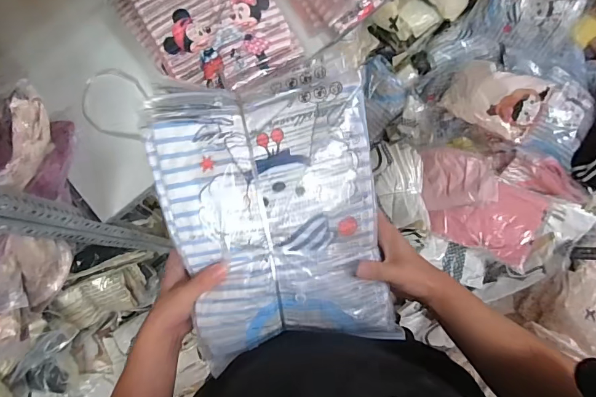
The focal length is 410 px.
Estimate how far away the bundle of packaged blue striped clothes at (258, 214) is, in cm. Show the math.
Edge pixels: (164, 88), (219, 373)
True size: about 32.0 cm
Size in the image = sqrt((219 - 164)^2 + (373 - 88)^2) = 290 px
Distance = focal length * true size / size in the image = 410 * 32.0 / 290 = 45.2 cm
